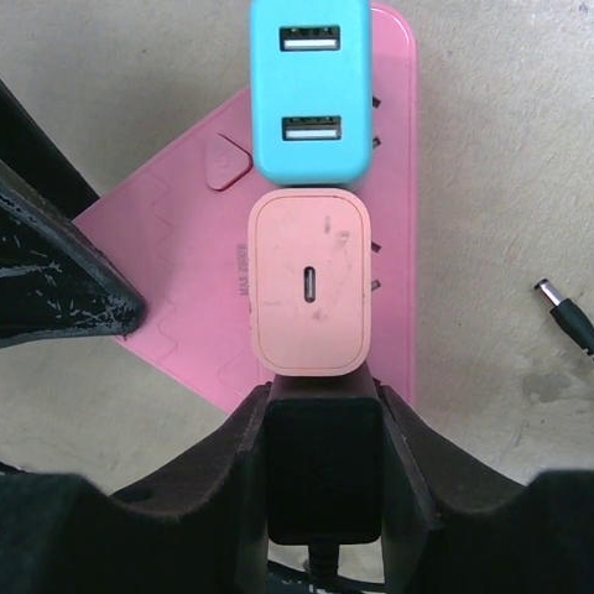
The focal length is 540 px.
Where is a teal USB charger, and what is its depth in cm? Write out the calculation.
Pixel: (309, 34)
Opposite edges: (251, 92), (370, 92)
Size in the image = 370 - 251 = 119 px
Actual size ~ 2.4 cm
Depth = focal length * actual size / size in the image = 540 * 2.4 / 119 = 10.9 cm
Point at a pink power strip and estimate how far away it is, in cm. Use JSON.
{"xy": [163, 225], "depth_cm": 16.0}
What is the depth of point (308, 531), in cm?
11.9
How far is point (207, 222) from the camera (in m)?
0.159
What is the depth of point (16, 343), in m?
0.139
